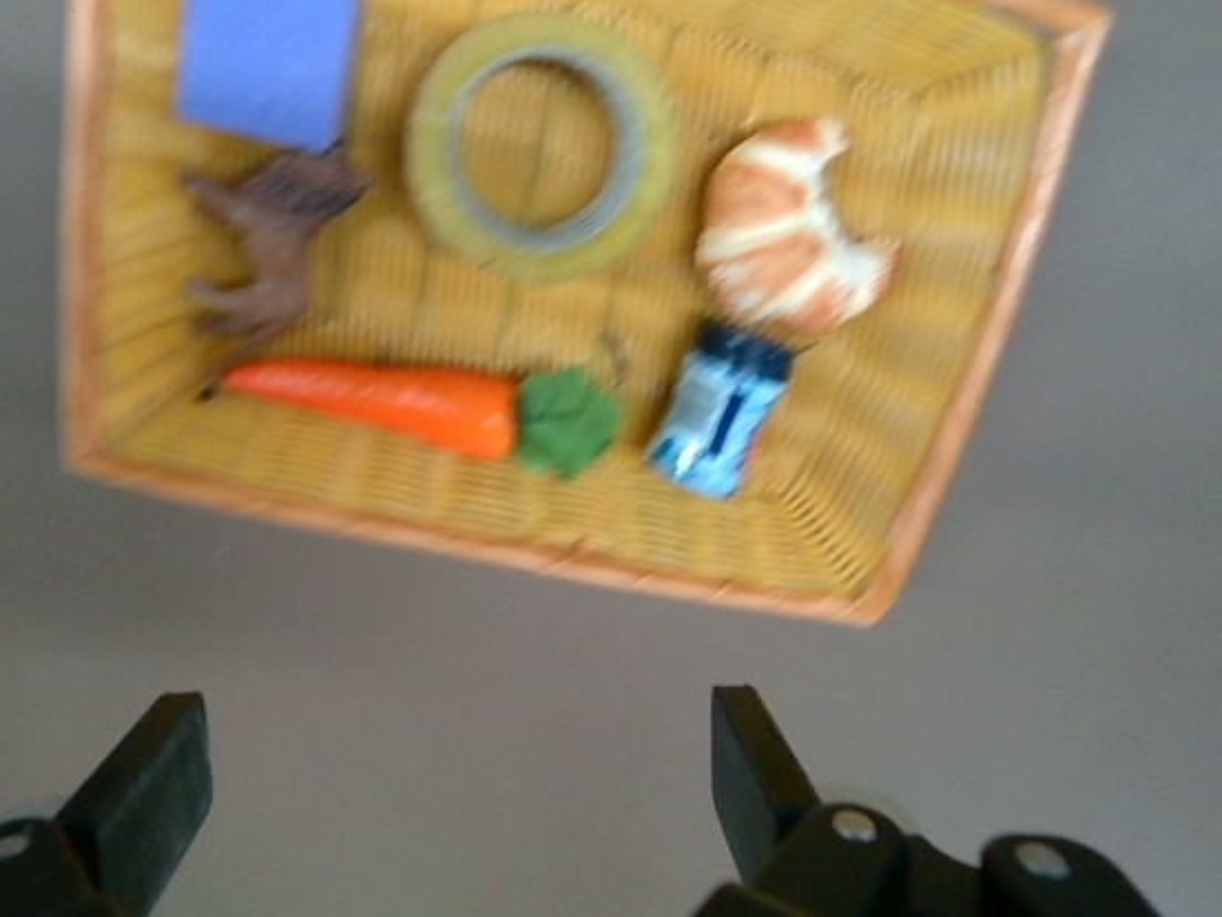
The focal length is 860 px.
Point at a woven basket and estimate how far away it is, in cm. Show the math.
Pixel: (771, 14)
Edges: (67, 118), (1014, 306)
Apparent size = √((1014 − 67)² + (306 − 118)²) = 965 px
Actual size ≈ 39.3 cm
Depth = focal length × actual size / apparent size = 860 × 39.3 / 965 = 35.0 cm
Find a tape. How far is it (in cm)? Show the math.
Pixel: (589, 240)
Edges: (406, 147), (674, 147)
Apparent size = 674 − 406 = 268 px
Actual size ≈ 11.1 cm
Depth = focal length × actual size / apparent size = 860 × 11.1 / 268 = 35.6 cm
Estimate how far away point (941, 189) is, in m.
0.385
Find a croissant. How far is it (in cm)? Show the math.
Pixel: (775, 258)
Edges: (746, 142), (829, 326)
Apparent size = √((829 − 746)² + (326 − 142)²) = 202 px
Actual size ≈ 9.0 cm
Depth = focal length × actual size / apparent size = 860 × 9.0 / 202 = 38.3 cm
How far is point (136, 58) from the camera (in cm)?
33.6
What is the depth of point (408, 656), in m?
0.485
